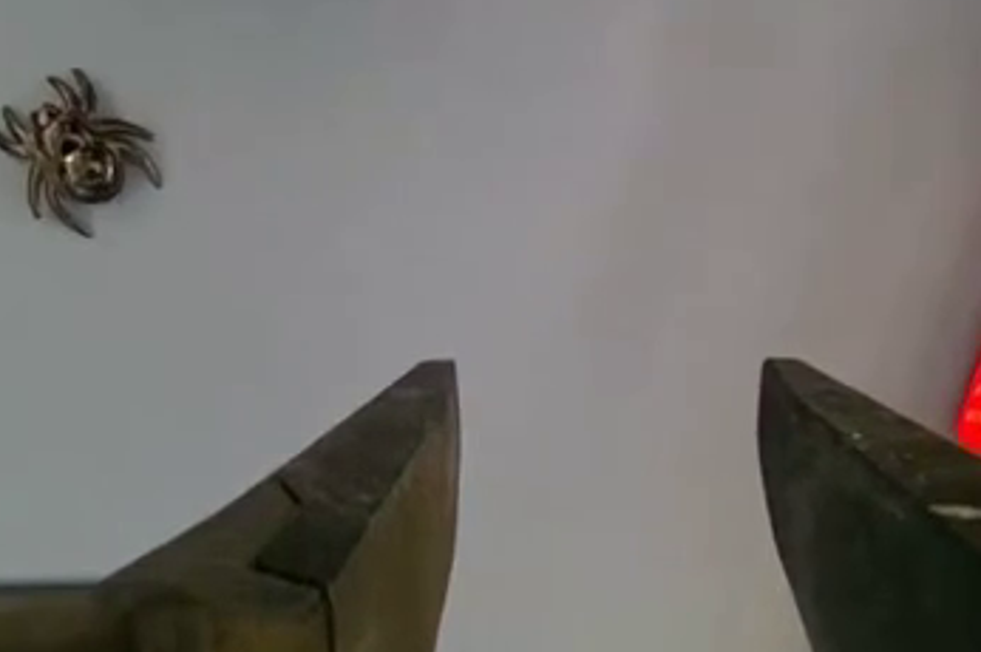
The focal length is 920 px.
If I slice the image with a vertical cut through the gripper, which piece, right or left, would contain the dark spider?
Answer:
left
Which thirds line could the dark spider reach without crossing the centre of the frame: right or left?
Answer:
left
